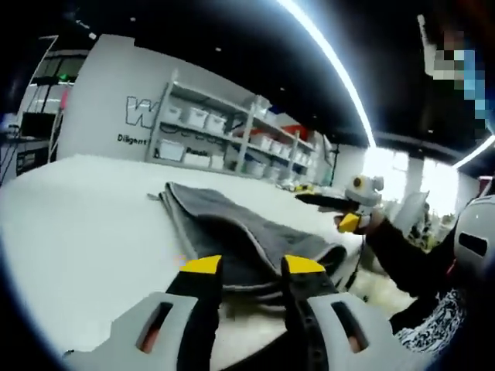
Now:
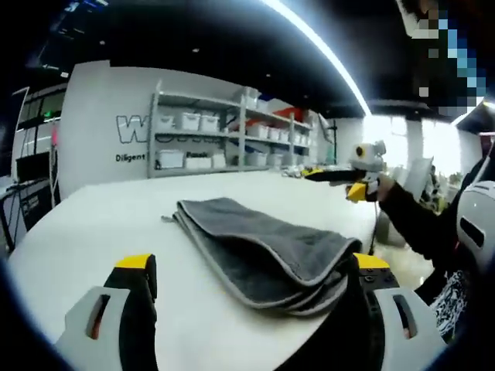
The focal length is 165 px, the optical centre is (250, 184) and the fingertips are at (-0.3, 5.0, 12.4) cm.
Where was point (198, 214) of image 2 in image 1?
[184, 197]
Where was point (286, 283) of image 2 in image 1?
[258, 272]
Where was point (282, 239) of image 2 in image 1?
[262, 229]
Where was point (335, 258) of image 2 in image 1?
[315, 257]
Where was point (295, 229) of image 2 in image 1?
[278, 227]
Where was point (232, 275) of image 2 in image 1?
[202, 253]
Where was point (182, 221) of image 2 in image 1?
[167, 201]
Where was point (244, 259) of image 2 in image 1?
[219, 241]
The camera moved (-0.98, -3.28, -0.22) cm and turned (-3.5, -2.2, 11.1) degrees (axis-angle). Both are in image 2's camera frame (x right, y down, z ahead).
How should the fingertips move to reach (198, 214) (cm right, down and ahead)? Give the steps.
Match in image 1: (184, 197)
Lens distortion: small
With the camera's turn undone = (184, 197) rotated by (3.5, 2.2, -11.1) degrees = (194, 198)
Disparity in y = 198 − 214 = -16 px
Pixels from centre = 198 − 184 = 14 px
Depth = (focal length × move down − pixels from centre × move ahead) / disparity = (165 × (-3.28) − 14 × (-0.22)) / (-16) = (-541.2 − (-3.08)) / (-16) = -538.12 / (-16) = 33.6 cm
Right of the camera ≈ -11.2 cm
Down from the camera ≈ 6.3 cm
From the fingertips = (right, down, depth) − fingertips = (-11.2, 6.3, 33.6) − (-0.3, 5.0, 12.4) = (-10.9, 1.3, 21.2) cm
Is that point where the fingertips would close? no
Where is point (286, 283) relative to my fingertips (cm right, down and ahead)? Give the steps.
Match in image 1: (258, 272)
Lens distortion: too large to triangulate
Depth ≈ 14.6 cm
Right of the camera ≈ 3.7 cm
Down from the camera ≈ 10.2 cm
From the fingertips = (right, down, depth) − fingertips = (3.7, 10.2, 14.6) − (-0.3, 5.0, 12.4) = (4.0, 5.2, 2.2) cm
Is that point where the fingertips would close? no
